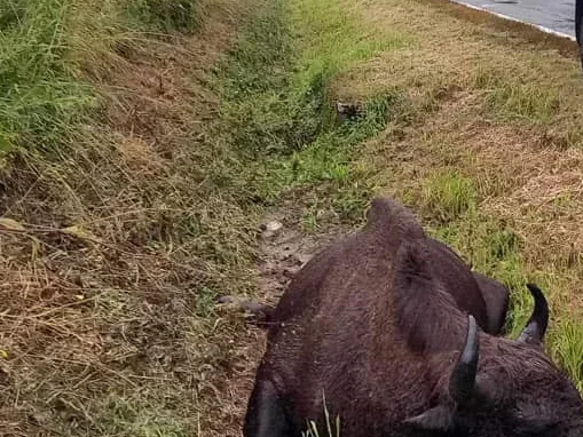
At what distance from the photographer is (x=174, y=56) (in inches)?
355

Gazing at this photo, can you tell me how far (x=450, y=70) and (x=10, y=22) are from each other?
4.00 metres

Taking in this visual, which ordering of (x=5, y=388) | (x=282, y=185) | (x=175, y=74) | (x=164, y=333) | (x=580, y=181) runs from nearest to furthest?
(x=5, y=388), (x=164, y=333), (x=580, y=181), (x=282, y=185), (x=175, y=74)

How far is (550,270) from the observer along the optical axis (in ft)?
15.4

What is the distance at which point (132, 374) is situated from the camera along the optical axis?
4045 mm

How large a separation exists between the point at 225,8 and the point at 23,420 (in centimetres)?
1044

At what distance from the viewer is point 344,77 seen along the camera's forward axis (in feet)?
30.1

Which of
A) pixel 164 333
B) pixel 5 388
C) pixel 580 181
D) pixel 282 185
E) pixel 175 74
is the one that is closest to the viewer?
pixel 5 388

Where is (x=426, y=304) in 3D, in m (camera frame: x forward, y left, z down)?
(3.67, -0.53, 0.34)

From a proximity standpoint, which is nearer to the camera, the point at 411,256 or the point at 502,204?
the point at 411,256

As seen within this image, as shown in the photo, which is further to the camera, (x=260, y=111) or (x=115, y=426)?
(x=260, y=111)

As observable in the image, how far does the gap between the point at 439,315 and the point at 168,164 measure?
3160 mm

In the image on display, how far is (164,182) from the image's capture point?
6.04 meters

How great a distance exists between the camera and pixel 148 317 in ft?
14.8

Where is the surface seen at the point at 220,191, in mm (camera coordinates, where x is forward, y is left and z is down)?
(6585, 488, -187)

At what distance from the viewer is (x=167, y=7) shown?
10020 millimetres

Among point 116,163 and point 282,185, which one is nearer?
point 116,163

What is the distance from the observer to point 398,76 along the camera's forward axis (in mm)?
8759

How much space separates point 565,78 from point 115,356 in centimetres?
541

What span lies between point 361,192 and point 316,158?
979 mm

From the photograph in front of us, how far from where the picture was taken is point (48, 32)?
6.32 m

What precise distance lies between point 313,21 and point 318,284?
1054cm

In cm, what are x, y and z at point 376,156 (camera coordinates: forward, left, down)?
(723, -65, -48)
